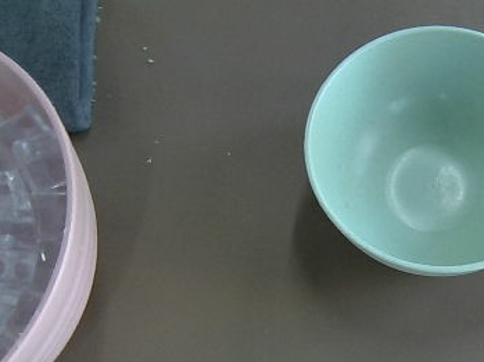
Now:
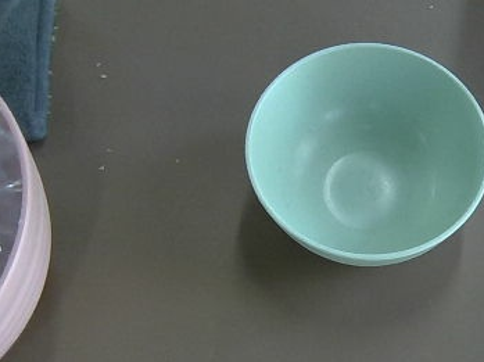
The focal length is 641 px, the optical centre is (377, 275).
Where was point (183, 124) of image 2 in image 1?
[235, 113]
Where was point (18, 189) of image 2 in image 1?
[63, 191]
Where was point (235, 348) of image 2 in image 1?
[289, 359]
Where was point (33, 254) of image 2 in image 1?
[79, 263]
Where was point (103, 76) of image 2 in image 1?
[150, 61]
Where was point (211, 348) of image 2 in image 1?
[264, 359]
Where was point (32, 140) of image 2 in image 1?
[76, 131]
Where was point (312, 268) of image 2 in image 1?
[372, 273]
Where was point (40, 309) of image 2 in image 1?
[86, 313]
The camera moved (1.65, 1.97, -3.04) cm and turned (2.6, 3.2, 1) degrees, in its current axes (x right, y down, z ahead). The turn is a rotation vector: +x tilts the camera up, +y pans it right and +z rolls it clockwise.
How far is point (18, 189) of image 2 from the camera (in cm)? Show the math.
Same point in image 1: (63, 191)
Lens distortion: small
Without the rotation = (63, 191) rotated by (-2.6, -3.2, -1) degrees = (18, 224)
Shift in y = 224 - 189 = 35 px
Pixels from centre = 224 - 275 = -51 px
Depth = (focal length · move down - pixels from centre · move ahead) / shift = (641 · 1.97 - (-51) · (-3.04)) / 35 = (1262.77 - 155.04) / 35 = 1107.73 / 35 = 31.6 cm
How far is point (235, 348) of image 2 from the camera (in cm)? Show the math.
Same point in image 1: (289, 359)
Lens distortion: small
Without the rotation = (289, 359) rotated by (-2.6, -3.2, -1) degrees = (253, 392)
Shift in y = 392 - 348 = 44 px
Pixels from centre = 392 - 275 = 117 px
Depth = (focal length · move down - pixels from centre · move ahead) / shift = (641 · 1.97 - 117 · (-3.04)) / 44 = (1262.77 - (-355.68)) / 44 = 1618.45 / 44 = 36.8 cm
